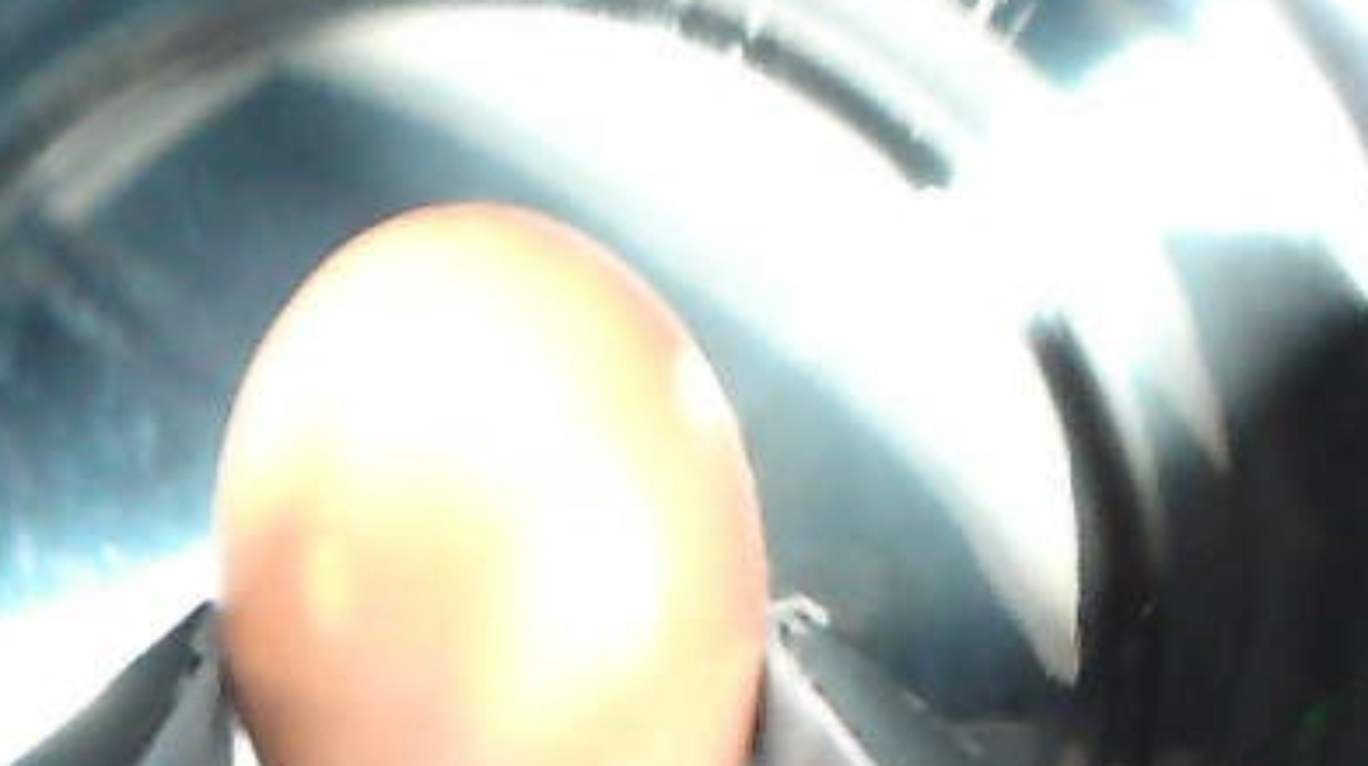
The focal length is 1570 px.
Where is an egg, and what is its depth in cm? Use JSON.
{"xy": [491, 533], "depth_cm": 11.0}
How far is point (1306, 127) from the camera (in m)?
0.161
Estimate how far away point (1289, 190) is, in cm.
16.5
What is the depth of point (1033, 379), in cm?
18.6
